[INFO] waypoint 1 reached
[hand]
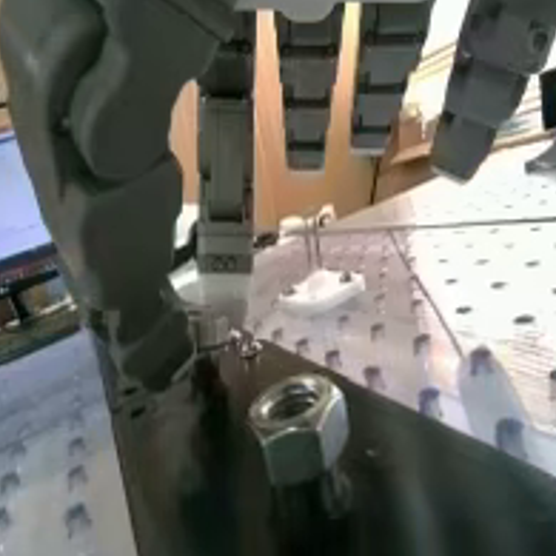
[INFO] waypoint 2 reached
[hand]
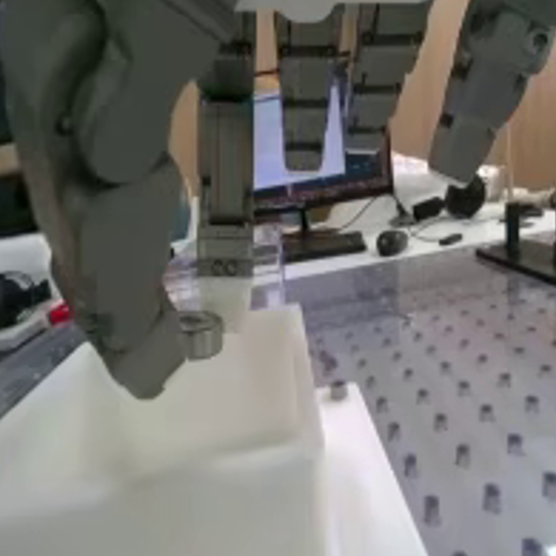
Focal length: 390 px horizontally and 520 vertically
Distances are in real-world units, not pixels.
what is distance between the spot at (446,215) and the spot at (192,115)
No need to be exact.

Around 200 cm.

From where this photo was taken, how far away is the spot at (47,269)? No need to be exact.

Around 101 cm.

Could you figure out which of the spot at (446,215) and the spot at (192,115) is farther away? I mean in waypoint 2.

The spot at (192,115).

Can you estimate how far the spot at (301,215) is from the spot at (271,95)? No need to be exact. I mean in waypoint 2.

Around 27 cm.

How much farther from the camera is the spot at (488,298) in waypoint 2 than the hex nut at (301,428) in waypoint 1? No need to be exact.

27 cm.

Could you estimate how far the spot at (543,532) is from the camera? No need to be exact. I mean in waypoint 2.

Around 13 cm.

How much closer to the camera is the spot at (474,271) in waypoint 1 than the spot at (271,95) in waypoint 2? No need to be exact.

94 cm.

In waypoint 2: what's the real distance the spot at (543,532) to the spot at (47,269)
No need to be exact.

Around 112 cm.

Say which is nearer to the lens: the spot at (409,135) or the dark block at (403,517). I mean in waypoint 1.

The dark block at (403,517).

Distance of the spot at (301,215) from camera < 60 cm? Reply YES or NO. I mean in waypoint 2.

NO.

